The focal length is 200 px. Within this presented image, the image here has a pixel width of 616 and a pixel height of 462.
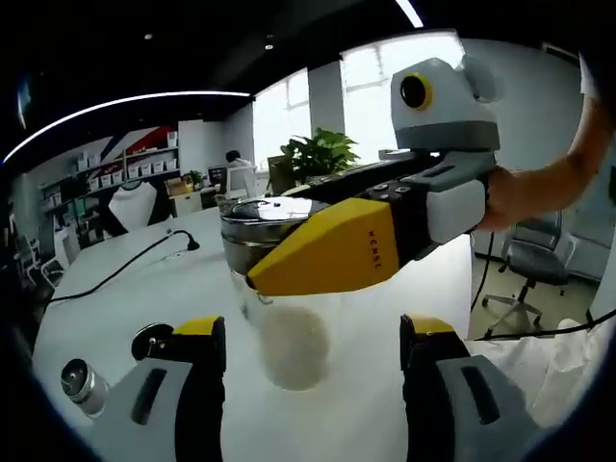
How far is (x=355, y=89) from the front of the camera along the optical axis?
2205 millimetres

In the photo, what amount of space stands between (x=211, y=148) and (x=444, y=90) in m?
5.430

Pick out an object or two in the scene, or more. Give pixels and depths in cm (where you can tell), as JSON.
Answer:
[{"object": "seasoning bottle", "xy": [290, 348]}, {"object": "metal shaker cap", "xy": [253, 213], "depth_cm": 7.6}, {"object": "black cable", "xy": [121, 268]}, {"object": "white table", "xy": [116, 308]}, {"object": "office chair", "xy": [539, 273]}, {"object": "plant", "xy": [317, 154], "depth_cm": 85.4}]

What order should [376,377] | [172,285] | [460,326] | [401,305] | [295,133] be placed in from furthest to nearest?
1. [295,133]
2. [172,285]
3. [401,305]
4. [460,326]
5. [376,377]

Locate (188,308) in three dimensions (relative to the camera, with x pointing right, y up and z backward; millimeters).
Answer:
(-191, -120, -245)

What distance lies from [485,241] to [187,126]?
19.669 feet

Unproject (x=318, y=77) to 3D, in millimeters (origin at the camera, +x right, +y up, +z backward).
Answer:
(52, 2261, -2412)

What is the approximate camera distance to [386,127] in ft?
6.964

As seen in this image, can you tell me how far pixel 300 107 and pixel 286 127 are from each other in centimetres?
47.7

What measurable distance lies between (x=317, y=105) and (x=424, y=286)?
9.882 ft

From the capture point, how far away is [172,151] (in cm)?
368.0

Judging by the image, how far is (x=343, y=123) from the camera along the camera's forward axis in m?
2.438

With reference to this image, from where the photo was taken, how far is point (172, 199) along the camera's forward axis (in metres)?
2.209

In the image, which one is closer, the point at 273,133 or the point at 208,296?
the point at 208,296

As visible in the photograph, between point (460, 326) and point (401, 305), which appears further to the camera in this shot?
point (401, 305)

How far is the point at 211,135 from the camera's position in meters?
4.307

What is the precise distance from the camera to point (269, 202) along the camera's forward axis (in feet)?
0.304

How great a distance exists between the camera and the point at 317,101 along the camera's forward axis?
101.35 inches
